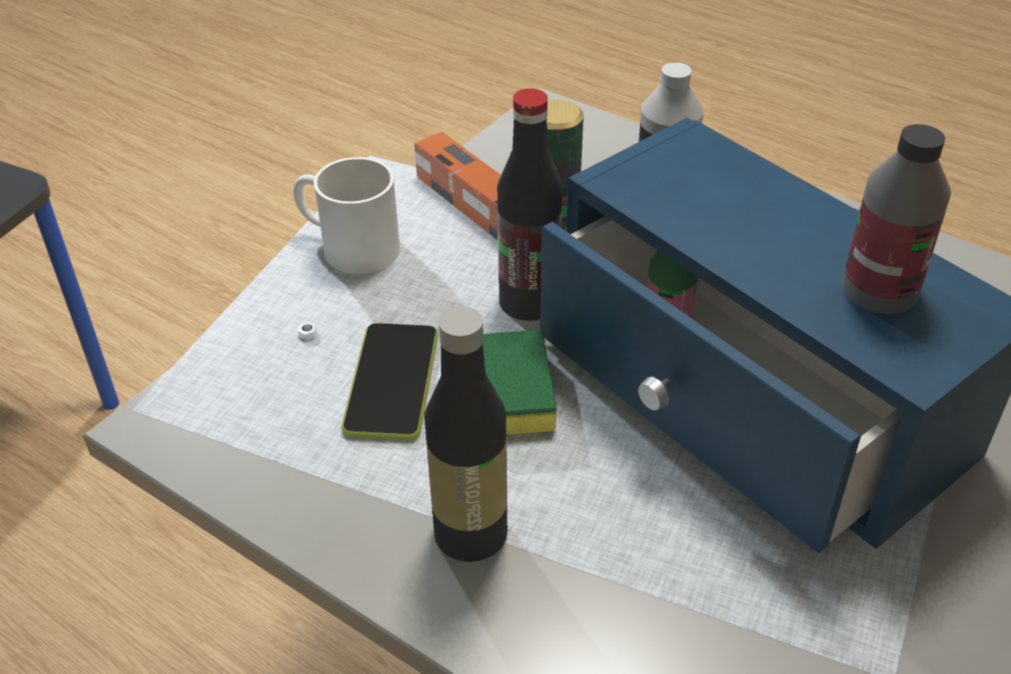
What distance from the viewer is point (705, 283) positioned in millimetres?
1100

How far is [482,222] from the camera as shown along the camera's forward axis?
1.22m

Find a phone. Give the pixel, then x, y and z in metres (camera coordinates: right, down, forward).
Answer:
(391,382), at (-0.104, 0.041, 1.044)

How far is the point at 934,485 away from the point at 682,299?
264mm

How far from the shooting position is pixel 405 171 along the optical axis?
130.3 cm

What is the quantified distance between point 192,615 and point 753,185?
1077mm

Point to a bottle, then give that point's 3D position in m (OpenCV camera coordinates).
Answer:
(466, 444), at (-0.028, 0.077, 0.814)

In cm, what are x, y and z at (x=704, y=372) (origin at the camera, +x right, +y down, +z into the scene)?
(15.6, 2.8, 90.2)

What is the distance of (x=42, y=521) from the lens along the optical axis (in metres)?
1.78

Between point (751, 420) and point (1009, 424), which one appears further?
point (1009, 424)

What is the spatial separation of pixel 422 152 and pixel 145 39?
6.295 ft

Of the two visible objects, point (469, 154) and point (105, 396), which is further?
point (105, 396)

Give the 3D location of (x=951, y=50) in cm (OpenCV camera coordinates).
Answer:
(110.0, -70.9, 282.7)

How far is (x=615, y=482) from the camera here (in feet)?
3.17

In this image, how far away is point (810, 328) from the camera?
0.87 m

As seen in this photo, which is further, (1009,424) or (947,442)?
(1009,424)

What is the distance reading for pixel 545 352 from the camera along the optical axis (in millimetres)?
1039

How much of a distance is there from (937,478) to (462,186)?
0.56 m

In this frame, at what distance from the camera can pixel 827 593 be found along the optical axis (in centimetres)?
88.4
